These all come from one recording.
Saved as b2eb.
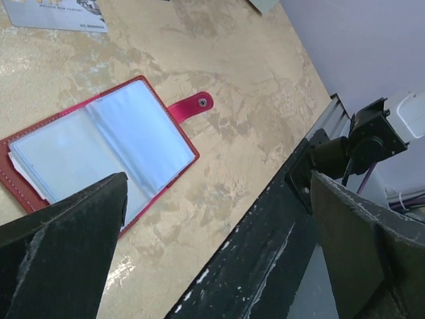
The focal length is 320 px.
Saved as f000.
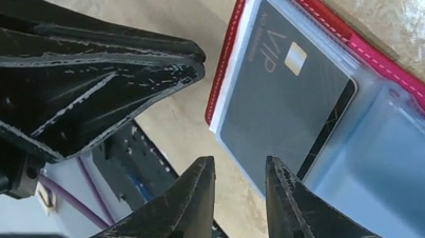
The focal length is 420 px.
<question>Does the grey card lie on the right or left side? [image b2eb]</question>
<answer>left</answer>
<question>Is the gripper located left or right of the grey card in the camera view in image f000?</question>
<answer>left</answer>
